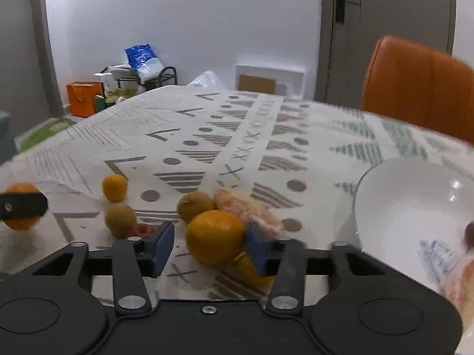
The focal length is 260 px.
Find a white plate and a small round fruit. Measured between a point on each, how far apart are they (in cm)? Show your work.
White plate: at (413, 208), depth ≈ 18.3 cm
Small round fruit: at (214, 233), depth ≈ 15.2 cm
Difference in the image plane ≈ 18.6 cm
Depth difference = 18.3 - 15.2 = 3.1 cm
Distance = sqrt(difference in the image plane^2 + depth difference^2) = sqrt(18.6^2 + 3.1^2) = 18.9 cm
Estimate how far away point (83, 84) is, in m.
2.189
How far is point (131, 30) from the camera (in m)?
1.830
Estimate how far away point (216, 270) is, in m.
0.166
